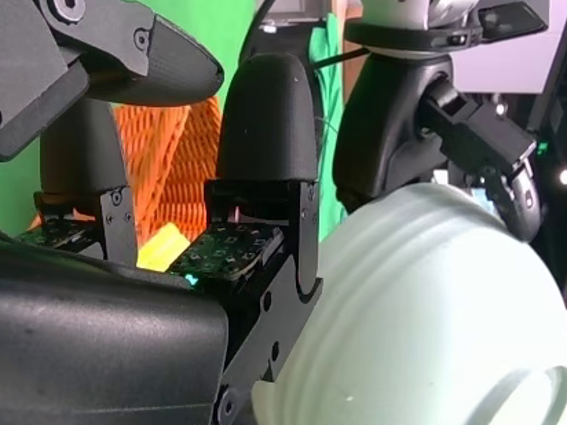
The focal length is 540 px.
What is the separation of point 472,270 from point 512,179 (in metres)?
0.06

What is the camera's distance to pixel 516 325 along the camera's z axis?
0.843ft

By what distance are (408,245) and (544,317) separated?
0.08m

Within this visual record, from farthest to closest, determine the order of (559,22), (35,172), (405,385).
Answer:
(559,22) → (35,172) → (405,385)

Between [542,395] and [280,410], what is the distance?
0.448 feet

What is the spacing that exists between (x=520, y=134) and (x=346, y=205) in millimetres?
97

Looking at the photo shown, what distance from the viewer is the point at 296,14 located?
2.46 meters

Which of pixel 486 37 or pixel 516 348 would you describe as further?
pixel 486 37

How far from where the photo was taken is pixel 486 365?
0.25m

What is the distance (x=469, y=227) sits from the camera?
277mm

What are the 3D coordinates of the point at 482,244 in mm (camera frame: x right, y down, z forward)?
(96, 15, 271)

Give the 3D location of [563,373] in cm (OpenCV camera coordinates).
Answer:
(14.5, 8.3, 29.6)

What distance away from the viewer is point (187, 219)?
49.0cm

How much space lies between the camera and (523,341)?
0.26 meters

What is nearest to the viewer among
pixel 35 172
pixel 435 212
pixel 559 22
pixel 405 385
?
pixel 405 385

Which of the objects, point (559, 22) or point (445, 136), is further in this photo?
point (559, 22)

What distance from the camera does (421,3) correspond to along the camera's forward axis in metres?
0.26

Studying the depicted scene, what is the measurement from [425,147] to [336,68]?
114.4 centimetres

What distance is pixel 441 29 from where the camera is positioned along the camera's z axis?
0.27m

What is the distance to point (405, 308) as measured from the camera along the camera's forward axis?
0.807ft

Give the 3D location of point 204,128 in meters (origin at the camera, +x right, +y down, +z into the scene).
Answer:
(-0.066, -0.070, 0.439)

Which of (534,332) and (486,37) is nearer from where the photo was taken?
(534,332)

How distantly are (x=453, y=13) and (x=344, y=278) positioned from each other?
14.3cm
